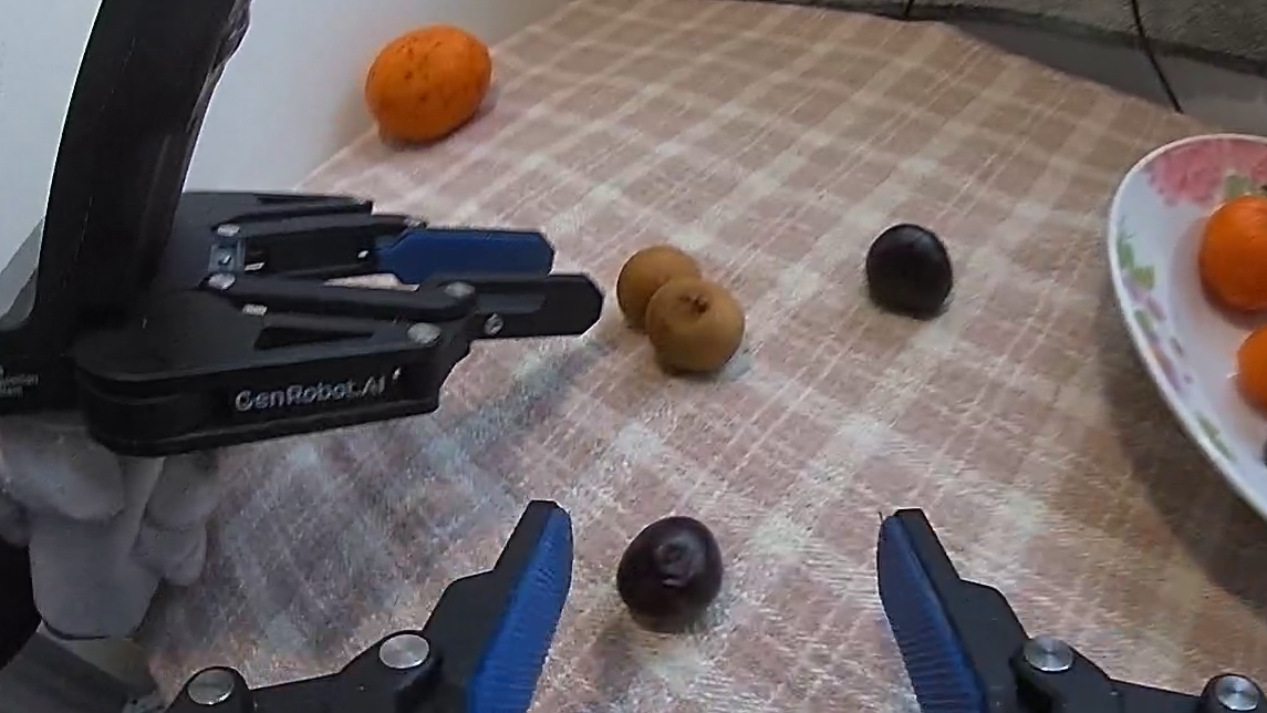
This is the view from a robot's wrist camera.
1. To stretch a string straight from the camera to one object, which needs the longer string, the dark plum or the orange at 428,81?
the orange
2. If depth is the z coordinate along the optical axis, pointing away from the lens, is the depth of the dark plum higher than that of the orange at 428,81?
no
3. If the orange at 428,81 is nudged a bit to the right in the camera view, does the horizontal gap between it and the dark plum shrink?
yes
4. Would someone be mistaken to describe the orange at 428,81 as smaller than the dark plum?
yes
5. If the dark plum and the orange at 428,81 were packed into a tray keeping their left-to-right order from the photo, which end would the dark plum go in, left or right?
right
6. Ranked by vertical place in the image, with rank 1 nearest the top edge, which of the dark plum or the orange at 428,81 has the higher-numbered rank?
the dark plum
